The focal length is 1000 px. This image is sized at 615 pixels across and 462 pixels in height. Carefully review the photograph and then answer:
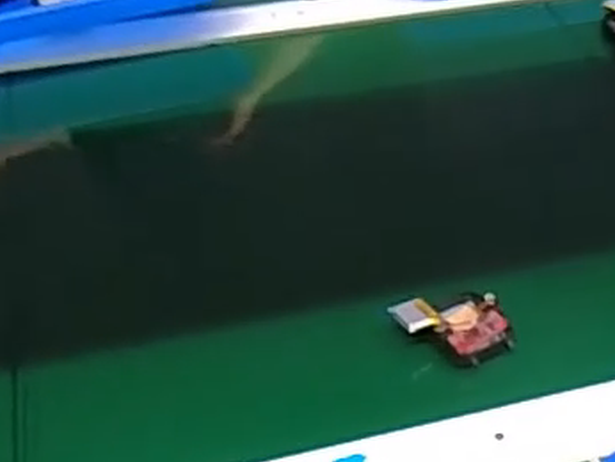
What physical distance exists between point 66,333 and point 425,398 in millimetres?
1190

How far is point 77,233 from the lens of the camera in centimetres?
159.9

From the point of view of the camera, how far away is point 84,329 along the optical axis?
5.353ft

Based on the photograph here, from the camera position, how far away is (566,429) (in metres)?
0.455

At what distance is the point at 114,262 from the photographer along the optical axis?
5.365ft

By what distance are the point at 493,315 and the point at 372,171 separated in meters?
1.029

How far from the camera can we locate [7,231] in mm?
1575

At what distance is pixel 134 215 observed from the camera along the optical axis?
5.262ft

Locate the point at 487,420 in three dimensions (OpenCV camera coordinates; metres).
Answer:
(0.086, 0.090, 0.465)

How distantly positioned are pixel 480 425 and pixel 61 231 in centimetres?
122.0

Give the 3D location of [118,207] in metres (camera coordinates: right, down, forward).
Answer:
(-0.288, -0.035, 1.603)

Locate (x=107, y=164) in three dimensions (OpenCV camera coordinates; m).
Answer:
(-0.301, -0.100, 1.590)

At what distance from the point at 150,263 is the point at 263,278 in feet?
0.597

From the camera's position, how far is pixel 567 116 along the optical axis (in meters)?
1.314

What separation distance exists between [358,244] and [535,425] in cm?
109.3

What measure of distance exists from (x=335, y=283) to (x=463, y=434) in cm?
116.5

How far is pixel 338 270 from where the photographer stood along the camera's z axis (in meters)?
1.612

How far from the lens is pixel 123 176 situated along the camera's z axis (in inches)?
62.68
